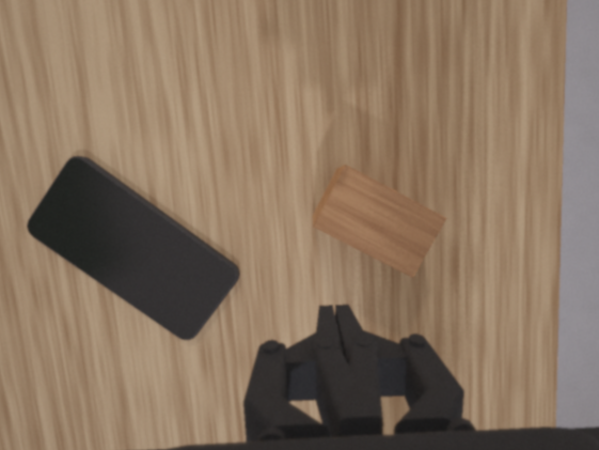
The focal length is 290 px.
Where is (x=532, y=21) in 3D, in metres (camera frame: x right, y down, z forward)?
(0.171, -0.150, 0.203)

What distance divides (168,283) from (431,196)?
21.7 cm

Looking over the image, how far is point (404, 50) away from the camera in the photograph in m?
0.21

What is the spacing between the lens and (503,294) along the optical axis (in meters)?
0.23

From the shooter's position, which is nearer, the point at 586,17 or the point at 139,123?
the point at 139,123

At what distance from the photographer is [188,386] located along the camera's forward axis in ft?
0.85

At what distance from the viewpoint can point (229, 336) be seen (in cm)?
25.0

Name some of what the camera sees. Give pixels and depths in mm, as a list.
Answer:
- block (377,220): 170 mm
- phone (132,248): 233 mm

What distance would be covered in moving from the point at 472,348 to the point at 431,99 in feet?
0.67

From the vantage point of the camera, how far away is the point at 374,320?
242 mm

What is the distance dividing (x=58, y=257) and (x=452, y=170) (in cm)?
32.0

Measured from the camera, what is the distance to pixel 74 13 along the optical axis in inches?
8.52

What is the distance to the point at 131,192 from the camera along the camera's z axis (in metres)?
0.23

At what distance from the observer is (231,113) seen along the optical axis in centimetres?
22.2

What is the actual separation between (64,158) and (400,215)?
253mm

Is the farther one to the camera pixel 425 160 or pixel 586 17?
pixel 586 17

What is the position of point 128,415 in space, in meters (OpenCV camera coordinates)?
(-0.145, 0.161, 0.264)
